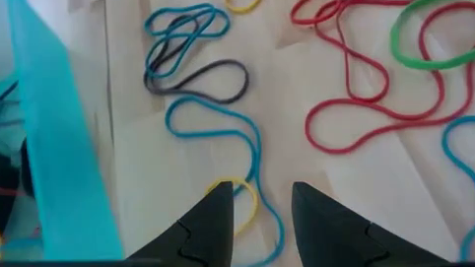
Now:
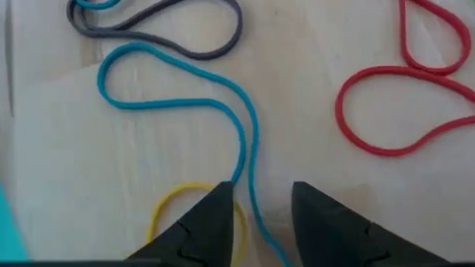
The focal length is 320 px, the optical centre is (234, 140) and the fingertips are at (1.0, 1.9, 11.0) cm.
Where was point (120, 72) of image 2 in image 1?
[178, 114]
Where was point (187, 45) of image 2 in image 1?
[215, 95]
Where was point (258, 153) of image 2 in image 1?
[262, 156]
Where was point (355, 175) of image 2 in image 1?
[318, 166]
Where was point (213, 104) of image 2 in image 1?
[232, 130]
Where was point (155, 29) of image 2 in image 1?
[196, 86]
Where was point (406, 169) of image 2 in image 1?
[349, 161]
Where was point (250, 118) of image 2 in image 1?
[256, 136]
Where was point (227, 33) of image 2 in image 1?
[239, 86]
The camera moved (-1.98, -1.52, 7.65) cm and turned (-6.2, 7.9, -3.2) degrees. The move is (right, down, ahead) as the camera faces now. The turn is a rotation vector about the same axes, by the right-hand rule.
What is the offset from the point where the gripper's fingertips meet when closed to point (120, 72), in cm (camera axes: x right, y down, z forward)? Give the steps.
Same point in image 1: (178, 114)
Lens distortion: small, but the parallax is too slight for a reliable depth
Depth ≈ 13.6 cm
Right of the camera = (x − centre x) × depth / focal length = (120 − 234) × 13.6 / 320 = -4.8 cm
Down from the camera = (y − centre y) × depth / focal length = (72 − 140) × 13.6 / 320 = -2.9 cm
From the fingertips = (right, down, depth) − fingertips = (-4.8, -2.9, 13.6) − (1.0, 1.9, 11.0) = (-5.8, -4.8, 2.6) cm
Between the fingers? no
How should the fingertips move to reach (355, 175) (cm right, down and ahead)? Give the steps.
Same point in image 1: (318, 166)
Lens distortion: small
Without the rotation = (318, 166) rotated by (6.2, -7.9, 3.2) degrees = (271, 134)
Disparity in x = 271 − 355 = -84 px
Pixels from centre = 271 − 234 = 37 px
Depth = (focal length × move right − pixels from centre × move ahead) / disparity = (320 × (-1.98) − 37 × 7.65) / (-84) = (-633.6 − 283.05) / (-84) = -916.65 / (-84) = 10.9 cm
Right of the camera = (x − centre x) × depth / focal length = (355 − 234) × 10.9 / 320 = 4.1 cm
Down from the camera = (y − centre y) × depth / focal length = (175 − 140) × 10.9 / 320 = 1.2 cm
From the fingertips = (right, down, depth) − fingertips = (4.1, 1.2, 10.9) − (1.0, 1.9, 11.0) = (3.1, -0.7, -0.1) cm
Between the fingers? maybe
